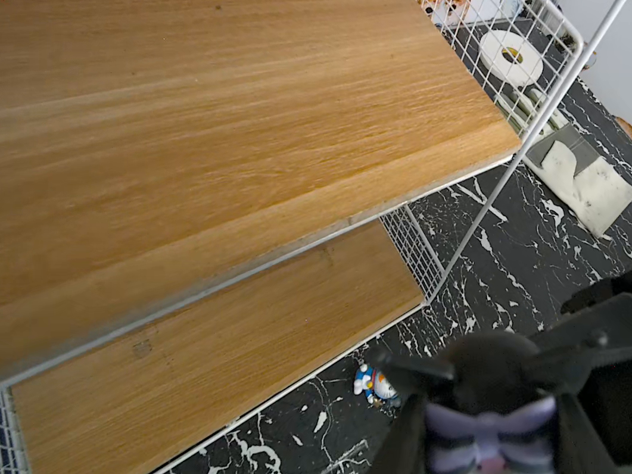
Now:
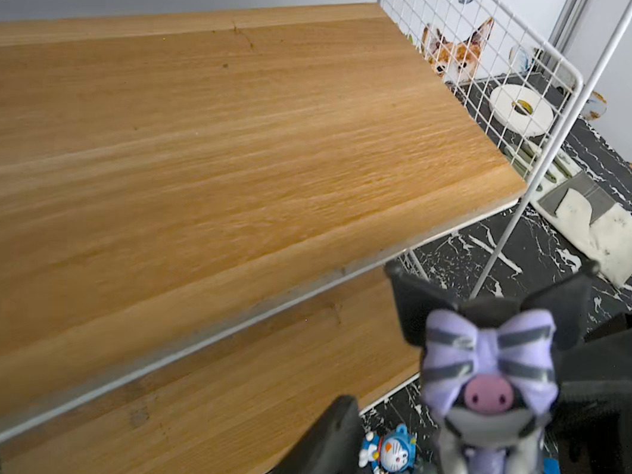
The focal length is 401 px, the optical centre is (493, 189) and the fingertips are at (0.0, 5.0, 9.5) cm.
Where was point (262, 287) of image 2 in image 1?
[275, 235]
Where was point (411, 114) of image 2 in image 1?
[409, 66]
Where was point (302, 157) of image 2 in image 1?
[304, 108]
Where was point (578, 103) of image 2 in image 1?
[577, 64]
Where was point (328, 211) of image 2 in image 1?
[332, 163]
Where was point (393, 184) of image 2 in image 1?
[394, 137]
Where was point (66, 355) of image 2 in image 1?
[96, 294]
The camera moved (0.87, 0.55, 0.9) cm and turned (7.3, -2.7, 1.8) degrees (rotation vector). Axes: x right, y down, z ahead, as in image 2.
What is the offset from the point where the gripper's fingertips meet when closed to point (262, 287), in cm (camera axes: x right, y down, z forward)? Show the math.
Match in image 1: (275, 235)
Lens distortion: small
Corrected for the turn = (275, 235) rotated by (-7.3, 2.7, -1.8) degrees = (296, 293)
Disparity in x = 296 - 262 = 34 px
Pixels from centre = 296 - 493 = -197 px
Depth = (focal length * move right - pixels from centre * move ahead) / disparity = (401 * 0.87 - (-197) * 0.9) / 34 = (348.87 - (-177.3)) / 34 = 526.17 / 34 = 15.5 cm
Right of the camera: about -8.9 cm
Down from the camera: about 3.5 cm
Offset = (right, down, depth) - fingertips = (-8.9, 3.5, 15.5) - (0.0, 5.0, 9.5) = (-8.9, -1.5, 6.0) cm
If I closed now, would that point be between the fingertips? no
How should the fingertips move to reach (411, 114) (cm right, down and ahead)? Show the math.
Match in image 1: (409, 66)
Lens distortion: small
Corrected for the turn = (409, 66) rotated by (-7.3, 2.7, -1.8) degrees = (428, 123)
Disparity in x = 428 - 411 = 17 px
Pixels from centre = 428 - 493 = -65 px
Depth = (focal length * move right - pixels from centre * move ahead) / disparity = (401 * 0.87 - (-65) * 0.9) / 17 = (348.87 - (-58.5)) / 17 = 407.37 / 17 = 24.0 cm
Right of the camera: about -4.9 cm
Down from the camera: about -4.2 cm
Offset = (right, down, depth) - fingertips = (-4.9, -4.2, 24.0) - (0.0, 5.0, 9.5) = (-4.9, -9.2, 14.5) cm
If I closed now, would that point be between the fingertips? no
